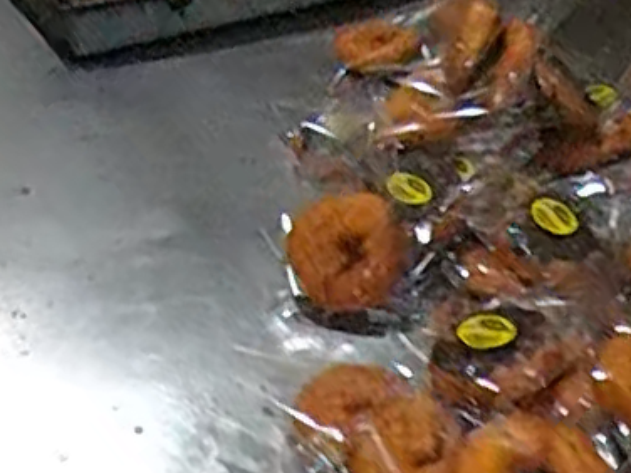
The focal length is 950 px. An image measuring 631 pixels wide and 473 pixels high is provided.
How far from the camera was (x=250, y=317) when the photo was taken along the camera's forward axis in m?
0.775

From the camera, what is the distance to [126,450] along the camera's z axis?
67.8cm

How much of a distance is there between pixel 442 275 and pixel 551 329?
123mm

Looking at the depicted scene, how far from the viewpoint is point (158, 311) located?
0.765m

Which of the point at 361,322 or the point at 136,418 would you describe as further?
the point at 361,322

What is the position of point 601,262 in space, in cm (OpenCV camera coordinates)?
(23.3, 2.1, 75.8)

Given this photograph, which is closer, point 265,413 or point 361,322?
point 265,413

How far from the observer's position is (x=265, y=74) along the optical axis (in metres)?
1.151

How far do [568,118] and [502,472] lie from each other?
40.6 centimetres

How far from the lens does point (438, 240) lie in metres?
0.784

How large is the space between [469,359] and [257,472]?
0.551 ft

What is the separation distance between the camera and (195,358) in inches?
29.07

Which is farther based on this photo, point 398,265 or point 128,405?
point 398,265

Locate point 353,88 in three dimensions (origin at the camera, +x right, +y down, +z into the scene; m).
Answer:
(0.043, -0.169, 1.075)

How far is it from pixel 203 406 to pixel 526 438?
9.59 inches

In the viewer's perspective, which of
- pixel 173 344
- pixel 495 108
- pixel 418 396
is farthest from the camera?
pixel 495 108

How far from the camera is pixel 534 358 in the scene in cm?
65.9

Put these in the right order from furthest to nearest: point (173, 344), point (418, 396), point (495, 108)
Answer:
point (495, 108) > point (173, 344) > point (418, 396)

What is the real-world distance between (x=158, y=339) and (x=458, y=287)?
242 millimetres

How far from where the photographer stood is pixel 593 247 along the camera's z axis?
2.521 feet

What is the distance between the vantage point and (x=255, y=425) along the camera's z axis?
0.697m

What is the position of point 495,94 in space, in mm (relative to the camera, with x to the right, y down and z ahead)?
(167, -131, 863)

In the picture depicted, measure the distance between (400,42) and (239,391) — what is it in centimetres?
57.3
